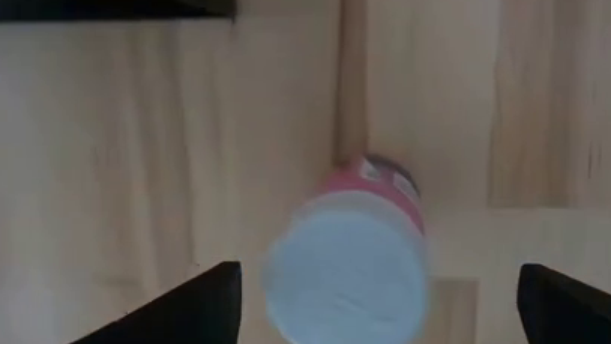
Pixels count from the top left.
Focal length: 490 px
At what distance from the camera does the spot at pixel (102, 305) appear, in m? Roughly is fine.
0.21
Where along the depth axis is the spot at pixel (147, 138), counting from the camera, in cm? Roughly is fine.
19
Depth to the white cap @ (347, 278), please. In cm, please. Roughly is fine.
10
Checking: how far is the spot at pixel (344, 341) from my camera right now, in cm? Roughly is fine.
10
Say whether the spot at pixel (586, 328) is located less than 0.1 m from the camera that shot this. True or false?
true
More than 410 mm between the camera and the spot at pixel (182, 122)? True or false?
false
